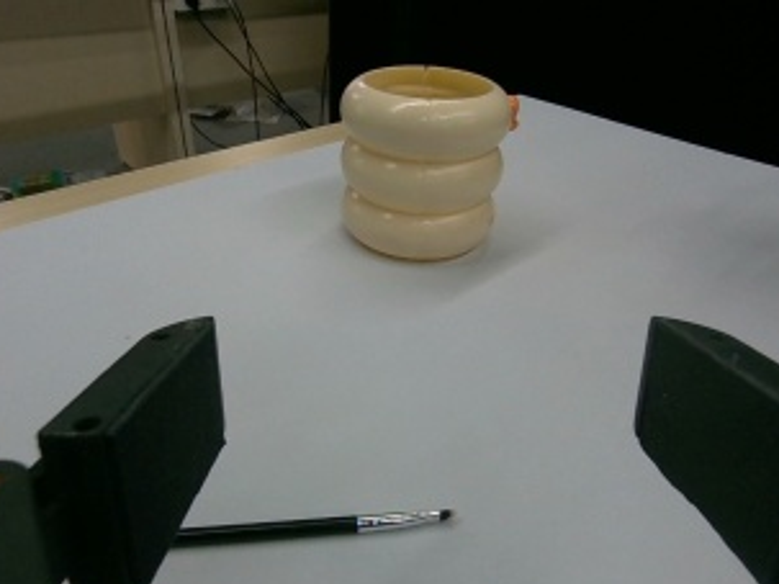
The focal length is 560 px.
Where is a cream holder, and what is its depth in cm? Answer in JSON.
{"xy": [428, 117], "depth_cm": 30.1}
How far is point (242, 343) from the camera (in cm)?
28.5
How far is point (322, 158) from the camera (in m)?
0.498
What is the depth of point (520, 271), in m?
0.358
